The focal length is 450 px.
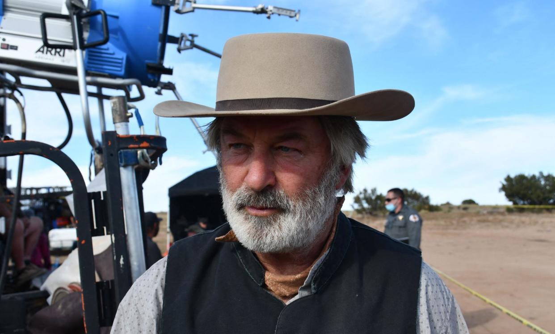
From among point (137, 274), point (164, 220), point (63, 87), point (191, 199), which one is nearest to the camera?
point (137, 274)

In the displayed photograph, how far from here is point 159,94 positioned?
11.6 feet

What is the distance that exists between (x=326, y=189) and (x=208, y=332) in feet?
2.17

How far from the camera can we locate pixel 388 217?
8.08 m

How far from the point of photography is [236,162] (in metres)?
1.65

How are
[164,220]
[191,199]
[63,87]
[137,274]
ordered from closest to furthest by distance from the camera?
[137,274], [63,87], [191,199], [164,220]

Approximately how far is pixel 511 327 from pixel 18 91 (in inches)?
240

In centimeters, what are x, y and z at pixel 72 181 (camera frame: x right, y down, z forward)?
(-91, 7, 200)

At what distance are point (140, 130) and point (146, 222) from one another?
373cm

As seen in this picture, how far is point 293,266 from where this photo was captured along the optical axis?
5.64 ft

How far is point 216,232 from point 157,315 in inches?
15.3

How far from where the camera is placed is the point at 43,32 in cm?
265

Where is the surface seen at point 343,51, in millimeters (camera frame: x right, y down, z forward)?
(257, -451, 1766)

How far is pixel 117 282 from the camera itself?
2.09 metres

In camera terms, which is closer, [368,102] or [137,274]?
[368,102]

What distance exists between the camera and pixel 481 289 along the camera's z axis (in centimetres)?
828

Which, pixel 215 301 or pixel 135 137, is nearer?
pixel 215 301

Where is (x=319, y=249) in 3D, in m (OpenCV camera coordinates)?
(0.17, 0.32, 1.78)

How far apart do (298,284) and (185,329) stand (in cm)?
43

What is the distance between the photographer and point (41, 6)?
9.24 feet

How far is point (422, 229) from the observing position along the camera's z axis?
22.6 meters

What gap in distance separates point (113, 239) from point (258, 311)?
92cm

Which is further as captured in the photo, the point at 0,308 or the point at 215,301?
the point at 0,308
